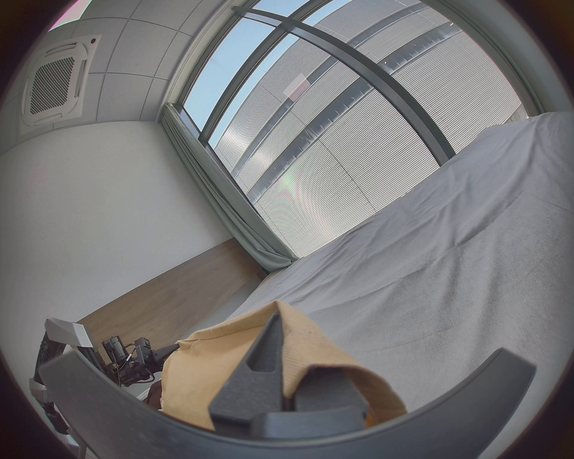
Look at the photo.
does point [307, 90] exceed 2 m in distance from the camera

No

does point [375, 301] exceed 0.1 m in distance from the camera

Yes

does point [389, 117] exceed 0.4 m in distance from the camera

Yes

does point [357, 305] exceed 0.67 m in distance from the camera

No

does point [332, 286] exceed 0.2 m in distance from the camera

Yes

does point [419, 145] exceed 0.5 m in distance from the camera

Yes

